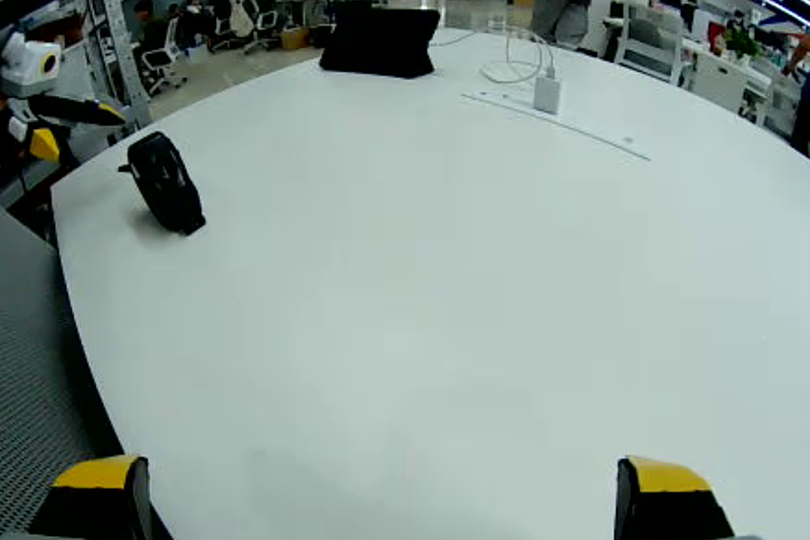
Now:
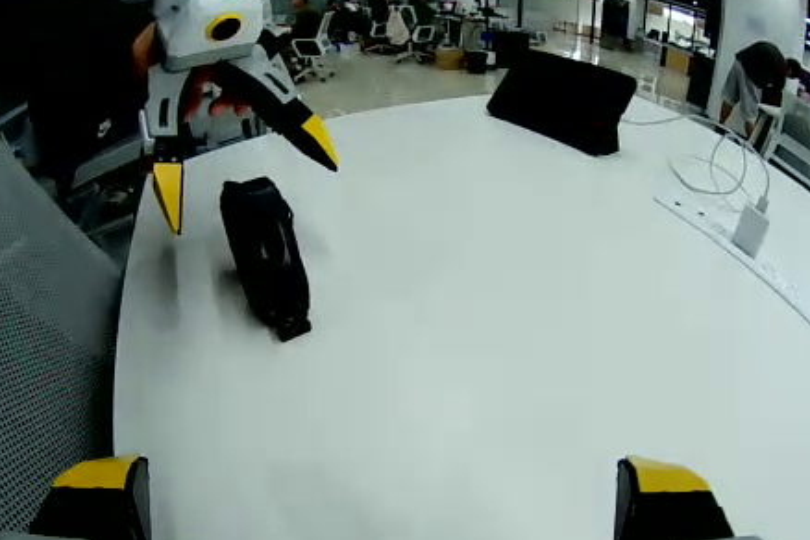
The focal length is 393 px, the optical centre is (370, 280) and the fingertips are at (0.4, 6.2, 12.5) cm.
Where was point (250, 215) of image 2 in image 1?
[150, 155]
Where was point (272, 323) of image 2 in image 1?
[178, 228]
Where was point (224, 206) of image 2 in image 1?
[132, 157]
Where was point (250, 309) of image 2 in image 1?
[160, 230]
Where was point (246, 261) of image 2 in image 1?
[154, 188]
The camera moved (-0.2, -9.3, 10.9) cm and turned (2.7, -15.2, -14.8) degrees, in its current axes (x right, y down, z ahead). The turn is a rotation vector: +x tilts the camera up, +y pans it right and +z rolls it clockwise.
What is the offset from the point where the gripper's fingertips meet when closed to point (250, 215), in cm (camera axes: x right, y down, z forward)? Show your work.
Same point in image 1: (150, 155)
Lens distortion: too large to triangulate
Estimated depth ≈ 23.9 cm
Right of the camera ≈ -7.6 cm
Down from the camera ≈ -4.1 cm
From the fingertips = (right, down, depth) - fingertips = (-7.6, -4.1, 23.9) - (0.4, 6.2, 12.5) = (-8.0, -10.3, 11.4) cm
Between the fingers? no
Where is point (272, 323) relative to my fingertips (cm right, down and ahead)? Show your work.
Same point in image 1: (178, 228)
Lens distortion: too large to triangulate
Estimated depth ≈ 26.3 cm
Right of the camera = (x - centre x) × depth / focal length = (272 - 370) × 26.3 / 393 = -6.6 cm
Down from the camera = (y - centre y) × depth / focal length = (323 - 280) × 26.3 / 393 = 2.9 cm
From the fingertips = (right, down, depth) - fingertips = (-6.6, 2.9, 26.3) - (0.4, 6.2, 12.5) = (-7.0, -3.3, 13.8) cm
Between the fingers? no
